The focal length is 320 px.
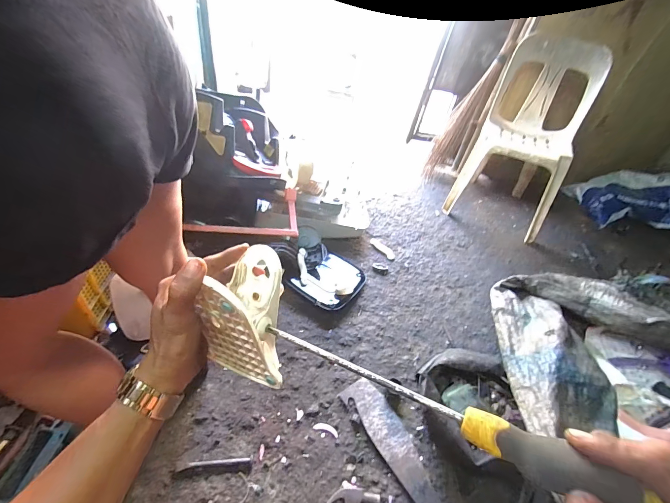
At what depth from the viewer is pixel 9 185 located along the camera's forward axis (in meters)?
0.320

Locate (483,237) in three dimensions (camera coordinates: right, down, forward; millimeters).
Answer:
(717, -68, 1525)

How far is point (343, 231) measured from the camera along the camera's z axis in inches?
52.53

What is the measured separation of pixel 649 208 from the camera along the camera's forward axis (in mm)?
1605

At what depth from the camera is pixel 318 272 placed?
1.202 m

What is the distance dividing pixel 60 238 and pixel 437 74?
76.30 inches

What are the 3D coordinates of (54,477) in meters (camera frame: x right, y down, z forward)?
(-0.222, 0.179, 0.250)

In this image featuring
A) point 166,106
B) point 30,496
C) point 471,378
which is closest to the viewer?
point 30,496

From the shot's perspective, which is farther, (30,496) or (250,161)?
(250,161)

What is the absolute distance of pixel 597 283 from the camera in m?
1.157

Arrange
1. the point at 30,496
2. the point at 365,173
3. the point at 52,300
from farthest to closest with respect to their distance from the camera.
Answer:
the point at 365,173 > the point at 52,300 > the point at 30,496

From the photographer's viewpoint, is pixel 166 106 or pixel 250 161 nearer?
pixel 166 106

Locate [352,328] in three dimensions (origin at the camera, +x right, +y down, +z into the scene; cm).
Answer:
(5.9, 26.2, 107.1)

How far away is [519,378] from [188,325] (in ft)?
2.729

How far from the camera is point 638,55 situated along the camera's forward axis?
1500 mm

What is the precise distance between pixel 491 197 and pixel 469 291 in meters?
0.793

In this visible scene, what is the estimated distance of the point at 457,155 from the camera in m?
1.893

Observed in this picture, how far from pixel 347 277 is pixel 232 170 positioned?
561 mm

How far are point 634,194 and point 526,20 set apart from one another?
3.376ft

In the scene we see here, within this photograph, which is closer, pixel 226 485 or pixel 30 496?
pixel 30 496

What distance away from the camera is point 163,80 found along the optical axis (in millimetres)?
386

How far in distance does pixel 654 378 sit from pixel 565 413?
551mm

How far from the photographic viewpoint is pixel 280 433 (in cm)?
81.6
